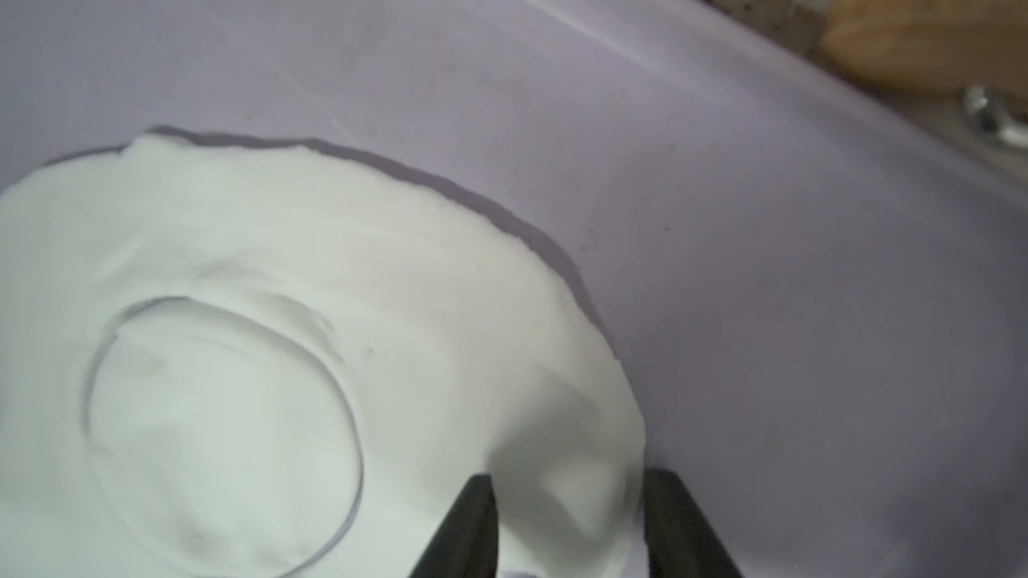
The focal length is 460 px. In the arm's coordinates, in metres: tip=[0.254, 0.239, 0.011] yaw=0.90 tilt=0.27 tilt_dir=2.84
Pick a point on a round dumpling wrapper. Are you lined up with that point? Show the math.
Round dumpling wrapper: at (220, 440)
Spot straight below the gripper: (563, 497)
Offset right in the image: about -0.076 m
Offset up in the image: about 0.009 m
Image right, in the arm's axes = (cos(yaw), sin(yaw)) = (cos(0.90), sin(0.90)) = (0.622, 0.783)
Image up, in the arm's axes = (-sin(yaw), cos(yaw)) = (-0.783, 0.622)
Move = offset right * image right + offset up * image up = -0.076 * (0.622, 0.783) + 0.009 * (-0.783, 0.622) = (-0.054, -0.054) m
New position = tip + move = (0.254, 0.239) + (-0.054, -0.054) = (0.200, 0.185) m
Length of the move = sqrt((-0.054)^2 + (-0.054)^2) = 0.076 m
Lined up (within 0.02 m)? 0.076 >= 0.02, so no
